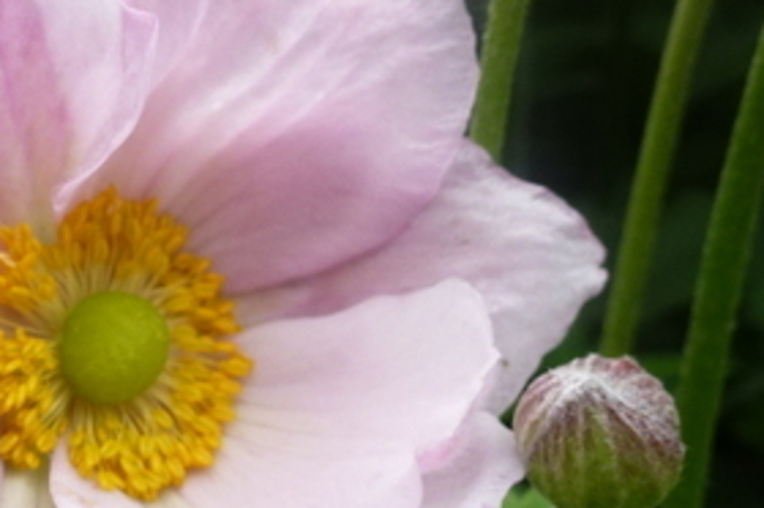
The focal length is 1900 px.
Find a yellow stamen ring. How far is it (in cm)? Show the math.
Pixel: (107, 348)
Edges: (64, 217), (159, 490)
Apparent span = sqrt((159 - 64)^2 + (490 - 217)^2) = 289 px
Actual span: about 2.2 cm
Distance = focal length * actual span / apparent span = 1900 * 2.2 / 289 = 14.5 cm
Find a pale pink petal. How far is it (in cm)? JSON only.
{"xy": [309, 457], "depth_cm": 13.8}
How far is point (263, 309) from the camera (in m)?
0.146
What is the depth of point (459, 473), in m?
0.125
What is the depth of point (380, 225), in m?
0.136
